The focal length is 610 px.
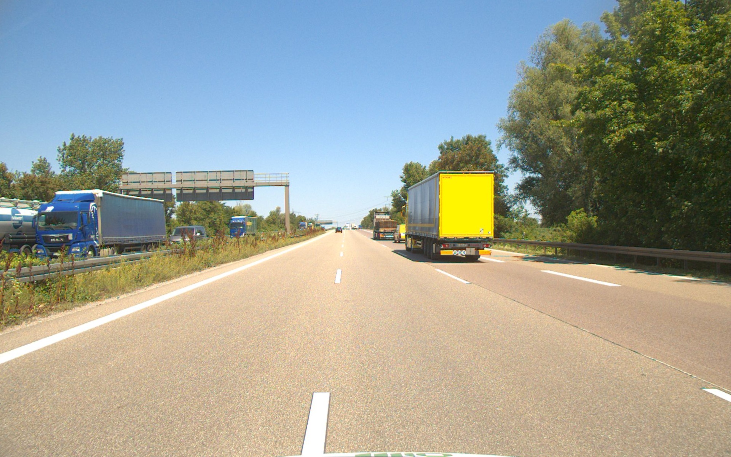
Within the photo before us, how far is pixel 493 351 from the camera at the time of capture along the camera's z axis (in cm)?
776

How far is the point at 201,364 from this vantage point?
23.4ft

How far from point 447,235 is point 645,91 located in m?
10.5

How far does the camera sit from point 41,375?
664 cm

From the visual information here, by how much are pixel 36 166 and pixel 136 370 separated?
7558 centimetres

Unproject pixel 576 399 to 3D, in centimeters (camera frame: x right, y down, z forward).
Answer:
(186, 151, 557)

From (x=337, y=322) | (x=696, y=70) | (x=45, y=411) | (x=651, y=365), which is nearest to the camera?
(x=45, y=411)

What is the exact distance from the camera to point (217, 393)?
5.79 metres

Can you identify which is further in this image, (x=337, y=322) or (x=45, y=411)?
(x=337, y=322)

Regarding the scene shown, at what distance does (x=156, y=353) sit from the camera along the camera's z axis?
7666 mm

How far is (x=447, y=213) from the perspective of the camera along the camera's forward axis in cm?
2744

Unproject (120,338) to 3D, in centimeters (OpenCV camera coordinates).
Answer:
(-359, 155, 882)

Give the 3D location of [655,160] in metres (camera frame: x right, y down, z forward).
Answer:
(12.23, -2.65, 26.50)

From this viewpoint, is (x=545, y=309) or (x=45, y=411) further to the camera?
(x=545, y=309)

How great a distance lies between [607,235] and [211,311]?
2490 centimetres

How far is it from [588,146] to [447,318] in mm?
20794

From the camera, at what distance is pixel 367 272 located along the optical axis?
22.0m

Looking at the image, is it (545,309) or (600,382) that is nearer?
(600,382)

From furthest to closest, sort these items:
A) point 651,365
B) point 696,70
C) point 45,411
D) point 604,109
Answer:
point 604,109 → point 696,70 → point 651,365 → point 45,411

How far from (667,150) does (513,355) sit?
68.1 feet

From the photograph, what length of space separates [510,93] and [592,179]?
19.0m

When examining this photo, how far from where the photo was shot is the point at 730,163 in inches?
835

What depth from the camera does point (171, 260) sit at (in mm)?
21657
